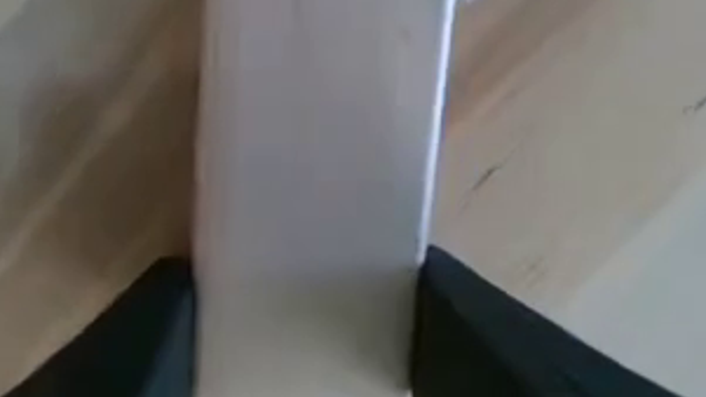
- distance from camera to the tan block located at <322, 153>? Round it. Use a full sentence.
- From the lens, the tan block located at <322, 153> is about 10 cm away.
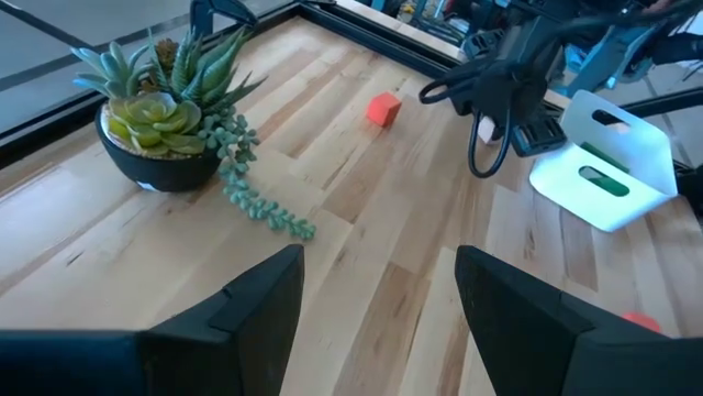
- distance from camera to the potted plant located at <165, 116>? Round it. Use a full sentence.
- From the lens, the potted plant located at <165, 116> is about 27 cm away.
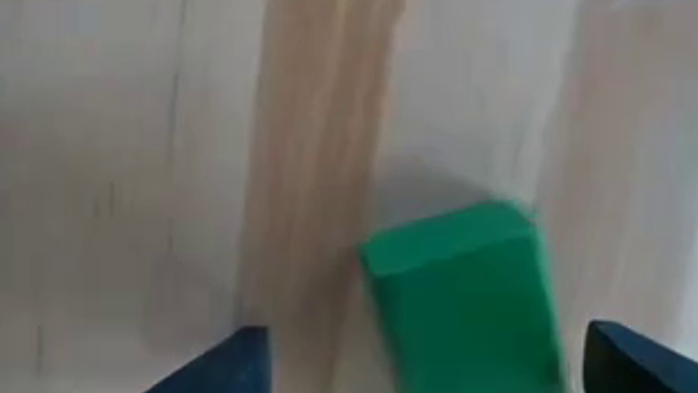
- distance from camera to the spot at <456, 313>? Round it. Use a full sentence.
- From the lens, the spot at <456, 313> is about 10 cm away.
